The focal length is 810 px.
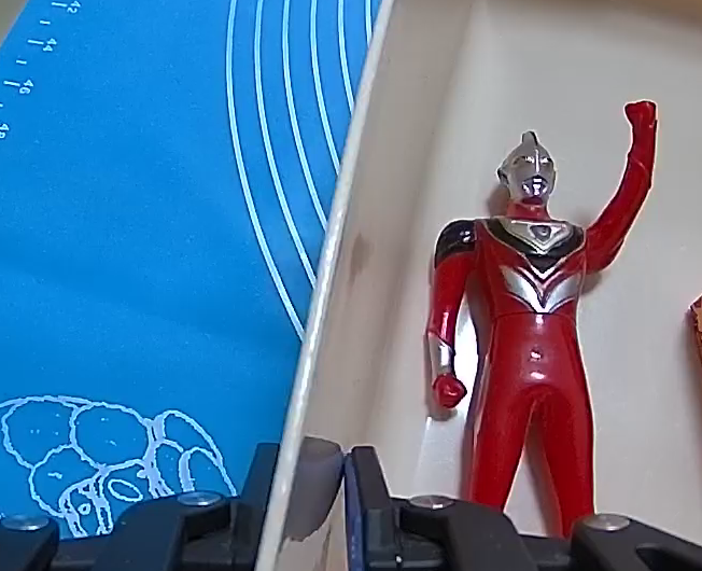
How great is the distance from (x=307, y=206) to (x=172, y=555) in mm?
165

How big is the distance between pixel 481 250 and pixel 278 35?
11.4 centimetres

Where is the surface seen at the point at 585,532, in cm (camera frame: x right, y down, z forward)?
(2.9, 3.0, 9.3)

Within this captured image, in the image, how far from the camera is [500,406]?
0.193 meters

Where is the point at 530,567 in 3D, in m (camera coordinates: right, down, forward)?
(0.020, 0.031, 0.084)

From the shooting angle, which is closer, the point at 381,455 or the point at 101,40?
the point at 381,455

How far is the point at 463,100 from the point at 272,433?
119 millimetres

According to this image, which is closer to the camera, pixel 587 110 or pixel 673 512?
pixel 673 512

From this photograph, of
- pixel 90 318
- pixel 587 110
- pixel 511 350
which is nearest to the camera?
pixel 511 350

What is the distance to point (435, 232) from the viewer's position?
22.6 cm

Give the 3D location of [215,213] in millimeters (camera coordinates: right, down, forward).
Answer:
(-41, -22, 240)

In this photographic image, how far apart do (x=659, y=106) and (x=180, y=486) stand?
196mm

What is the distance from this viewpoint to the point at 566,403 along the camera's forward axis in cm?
19.3

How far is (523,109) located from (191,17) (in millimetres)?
122

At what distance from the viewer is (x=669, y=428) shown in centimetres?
21.2

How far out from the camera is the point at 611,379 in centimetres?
21.8

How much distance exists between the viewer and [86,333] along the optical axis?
0.734ft

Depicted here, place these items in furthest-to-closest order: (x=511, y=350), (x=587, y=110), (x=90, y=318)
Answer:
(x=587, y=110), (x=90, y=318), (x=511, y=350)

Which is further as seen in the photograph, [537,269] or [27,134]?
[27,134]

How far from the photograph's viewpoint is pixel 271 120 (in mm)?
255

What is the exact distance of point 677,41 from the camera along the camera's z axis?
0.873ft

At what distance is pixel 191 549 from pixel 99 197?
0.556ft

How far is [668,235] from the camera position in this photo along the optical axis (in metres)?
0.237
